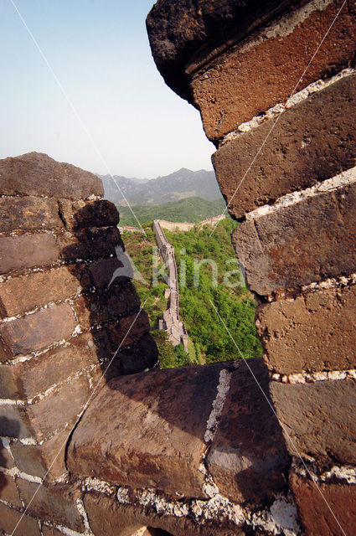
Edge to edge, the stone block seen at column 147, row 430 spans 36.0 centimeters.
